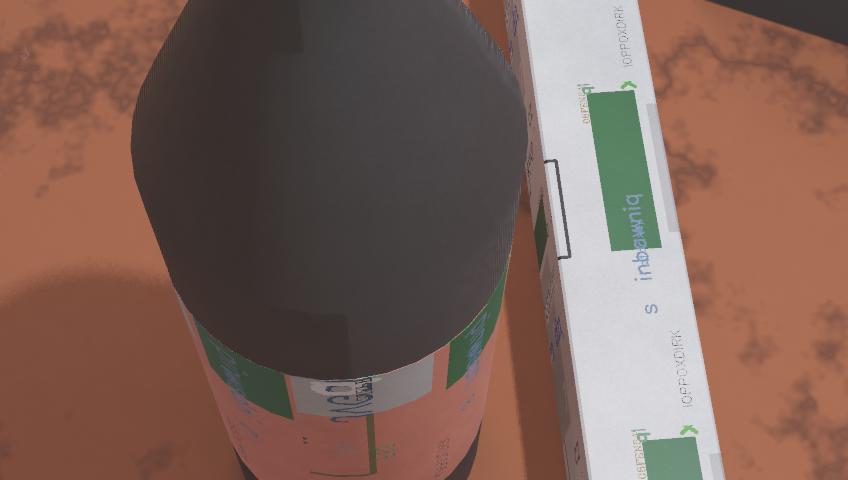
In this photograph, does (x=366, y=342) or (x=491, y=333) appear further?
(x=491, y=333)

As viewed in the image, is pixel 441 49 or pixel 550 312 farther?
pixel 550 312

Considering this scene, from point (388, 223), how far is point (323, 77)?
0.033 m

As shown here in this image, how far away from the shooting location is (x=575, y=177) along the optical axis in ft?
1.395

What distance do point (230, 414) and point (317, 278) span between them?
10.9 cm

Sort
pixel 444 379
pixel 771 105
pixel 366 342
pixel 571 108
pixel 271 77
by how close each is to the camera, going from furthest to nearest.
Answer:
pixel 771 105 → pixel 571 108 → pixel 444 379 → pixel 366 342 → pixel 271 77

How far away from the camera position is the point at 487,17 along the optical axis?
1.645 feet

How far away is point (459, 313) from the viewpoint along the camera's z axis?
0.277 m

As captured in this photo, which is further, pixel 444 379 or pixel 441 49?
pixel 444 379

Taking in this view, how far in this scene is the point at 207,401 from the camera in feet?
1.437

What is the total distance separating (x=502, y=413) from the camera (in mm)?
438

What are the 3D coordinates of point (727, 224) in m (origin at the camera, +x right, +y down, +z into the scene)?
(0.102, -0.005, 0.467)

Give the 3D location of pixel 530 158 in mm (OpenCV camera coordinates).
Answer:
(35, -27, 459)

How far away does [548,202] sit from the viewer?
425 mm

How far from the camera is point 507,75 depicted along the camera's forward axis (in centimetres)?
26.4

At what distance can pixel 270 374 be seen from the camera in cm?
28.7

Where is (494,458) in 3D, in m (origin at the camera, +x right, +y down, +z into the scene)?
(0.022, 0.068, 0.432)

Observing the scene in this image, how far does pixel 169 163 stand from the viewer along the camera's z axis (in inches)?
9.71

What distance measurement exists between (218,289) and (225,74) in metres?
0.048

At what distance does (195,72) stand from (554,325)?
0.222 metres

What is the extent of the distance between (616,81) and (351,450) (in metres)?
0.169

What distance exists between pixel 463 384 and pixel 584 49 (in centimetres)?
15.9

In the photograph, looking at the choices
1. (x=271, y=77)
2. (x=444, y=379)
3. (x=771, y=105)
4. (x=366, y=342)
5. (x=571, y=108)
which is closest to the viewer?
(x=271, y=77)
